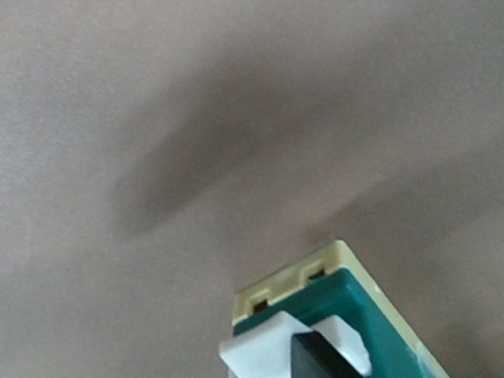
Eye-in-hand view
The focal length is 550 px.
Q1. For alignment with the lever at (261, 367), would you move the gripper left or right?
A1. right

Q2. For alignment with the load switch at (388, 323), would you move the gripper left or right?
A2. right

